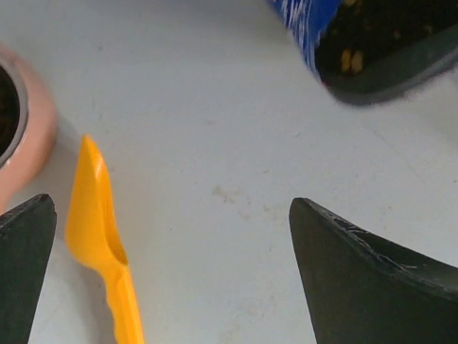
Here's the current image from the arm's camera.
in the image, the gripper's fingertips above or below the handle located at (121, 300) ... above
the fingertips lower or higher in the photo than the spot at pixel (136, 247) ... higher
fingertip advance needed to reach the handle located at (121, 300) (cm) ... 4.6
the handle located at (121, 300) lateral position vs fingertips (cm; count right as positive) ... -4.4
